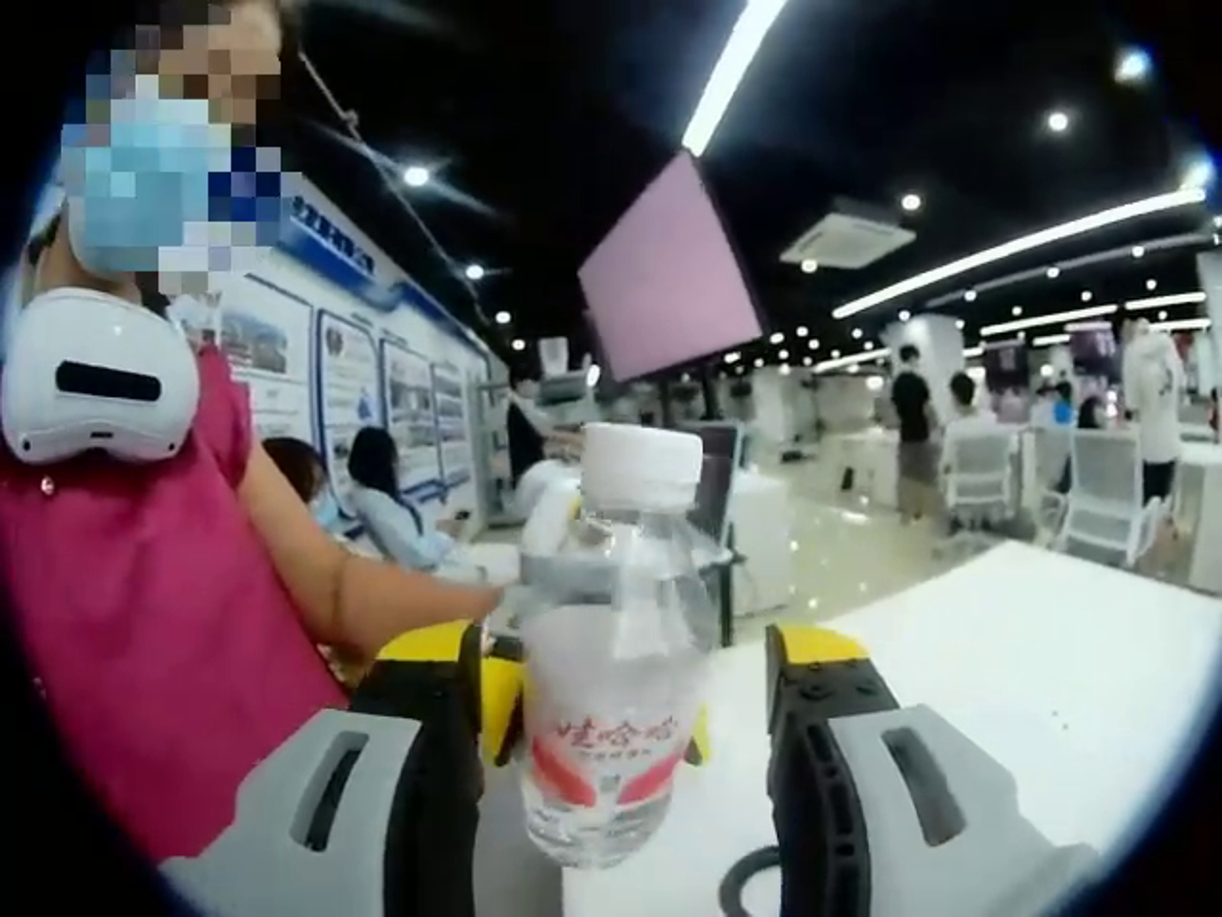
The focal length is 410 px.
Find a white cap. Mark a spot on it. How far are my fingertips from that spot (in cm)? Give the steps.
Where the fingertips would meet: pixel (653, 617), depth ~ 12.8 cm
White cap: pixel (634, 467), depth ~ 10.0 cm
Forward = object depth - fingertip depth = 10.0 - 12.8 = -2.8 cm
Right of the fingertips ~ -0.7 cm
Down from the fingertips ~ -5.1 cm
Total distance = sqrt(forward**2 + right**2 + down**2) = sqrt((-2.8)**2 + (-0.7)**2 + (-5.1)**2) = 5.9 cm
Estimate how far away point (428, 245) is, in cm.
275.0
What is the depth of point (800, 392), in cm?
500.9
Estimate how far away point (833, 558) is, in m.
2.791
